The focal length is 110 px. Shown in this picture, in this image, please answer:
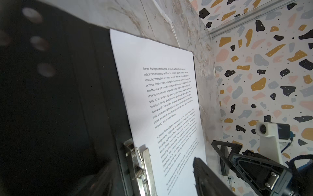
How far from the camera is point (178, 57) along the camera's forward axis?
221 millimetres

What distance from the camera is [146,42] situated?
148mm

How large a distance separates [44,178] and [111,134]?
46 mm

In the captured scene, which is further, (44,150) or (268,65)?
(268,65)

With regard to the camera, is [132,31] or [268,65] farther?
[268,65]

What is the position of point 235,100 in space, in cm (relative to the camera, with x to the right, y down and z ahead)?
(41.0, -1.4, 55.1)

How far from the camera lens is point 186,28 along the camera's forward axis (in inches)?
10.91

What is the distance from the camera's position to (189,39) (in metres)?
0.284

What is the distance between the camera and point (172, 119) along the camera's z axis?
0.590ft

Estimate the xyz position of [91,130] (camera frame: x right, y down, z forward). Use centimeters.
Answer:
(-5.0, 1.9, 8.6)

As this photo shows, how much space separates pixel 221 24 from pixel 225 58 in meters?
0.148

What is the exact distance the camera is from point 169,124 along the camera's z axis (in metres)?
0.174

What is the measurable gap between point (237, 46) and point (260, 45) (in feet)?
0.269

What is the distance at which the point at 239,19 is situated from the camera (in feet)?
1.580

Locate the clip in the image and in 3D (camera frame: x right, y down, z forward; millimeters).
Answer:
[142,166], at (-13, 66, 122)

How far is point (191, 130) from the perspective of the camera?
241mm

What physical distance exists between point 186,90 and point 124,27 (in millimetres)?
163

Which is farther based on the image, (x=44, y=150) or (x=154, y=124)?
(x=154, y=124)

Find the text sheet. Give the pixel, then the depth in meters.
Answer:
[160,101], 0.160 meters
